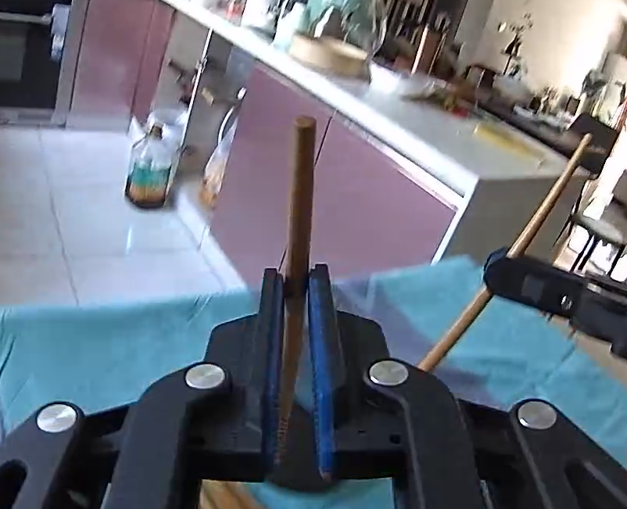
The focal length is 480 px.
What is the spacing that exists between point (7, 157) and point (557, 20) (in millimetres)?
5211

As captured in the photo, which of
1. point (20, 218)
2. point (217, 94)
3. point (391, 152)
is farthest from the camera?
point (217, 94)

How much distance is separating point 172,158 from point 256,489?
1.673 meters

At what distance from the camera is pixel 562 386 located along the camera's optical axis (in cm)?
53.8

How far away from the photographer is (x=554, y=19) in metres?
4.285

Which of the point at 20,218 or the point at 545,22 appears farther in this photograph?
the point at 545,22

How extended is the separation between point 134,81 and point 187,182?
0.765 m

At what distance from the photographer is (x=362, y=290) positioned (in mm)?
589

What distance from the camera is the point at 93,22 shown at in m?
1.875

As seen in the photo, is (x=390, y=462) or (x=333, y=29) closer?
(x=390, y=462)

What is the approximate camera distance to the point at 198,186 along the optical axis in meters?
1.848

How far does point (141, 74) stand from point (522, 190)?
6.437 feet

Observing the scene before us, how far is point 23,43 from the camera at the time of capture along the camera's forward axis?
5.731 ft

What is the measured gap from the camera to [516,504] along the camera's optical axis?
0.248 ft

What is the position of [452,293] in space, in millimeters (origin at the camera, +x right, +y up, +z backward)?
(192, -59, -652)

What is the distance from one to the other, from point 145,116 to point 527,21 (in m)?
3.961

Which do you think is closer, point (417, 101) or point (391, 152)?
point (391, 152)

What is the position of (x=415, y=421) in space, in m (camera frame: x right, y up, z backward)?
(0.019, -0.031, -0.085)

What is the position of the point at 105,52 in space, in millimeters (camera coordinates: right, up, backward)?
(-1008, 937, -2007)

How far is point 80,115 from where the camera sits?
7.045ft

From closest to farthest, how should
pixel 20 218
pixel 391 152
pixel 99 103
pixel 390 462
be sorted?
pixel 390 462 → pixel 391 152 → pixel 20 218 → pixel 99 103

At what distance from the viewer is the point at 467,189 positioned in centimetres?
81.7

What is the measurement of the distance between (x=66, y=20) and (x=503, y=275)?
2.254m
